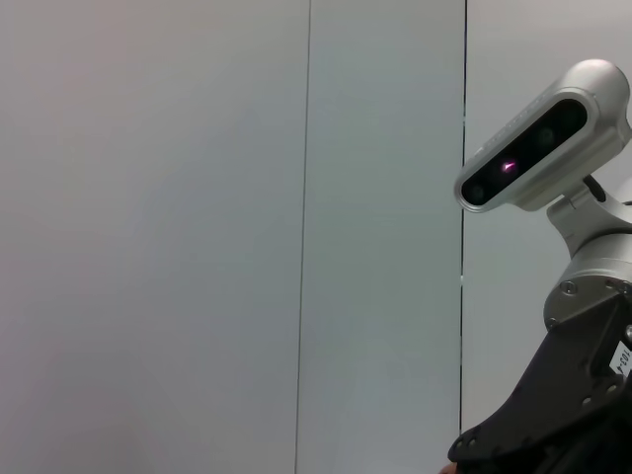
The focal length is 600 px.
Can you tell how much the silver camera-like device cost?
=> No, I can't tell its price from a photo.
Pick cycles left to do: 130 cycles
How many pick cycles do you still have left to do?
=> 130 cycles.
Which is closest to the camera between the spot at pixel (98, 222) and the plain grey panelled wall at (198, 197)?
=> The spot at pixel (98, 222)
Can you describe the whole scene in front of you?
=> Most of the view is a smooth, pale grey wall divided into panels by thin vertical lines. On the right, a tilted silver device with a dark front and a small pinkish-purple light sits above a rounded silver part and a black bracket with screws.
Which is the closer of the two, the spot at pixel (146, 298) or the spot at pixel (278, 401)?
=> The spot at pixel (146, 298)
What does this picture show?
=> It shows a plain pale wall with thin vertical seams, with a silver camera-like device and a dark mechanical part on the right.
